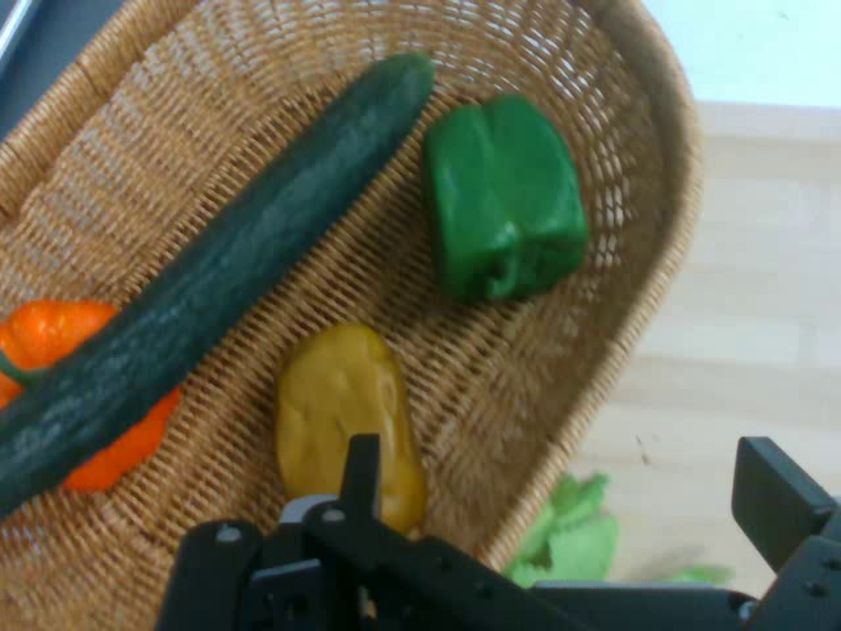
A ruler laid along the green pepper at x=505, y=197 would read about 3.4 inches.
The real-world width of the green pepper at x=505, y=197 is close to 2.4 inches.
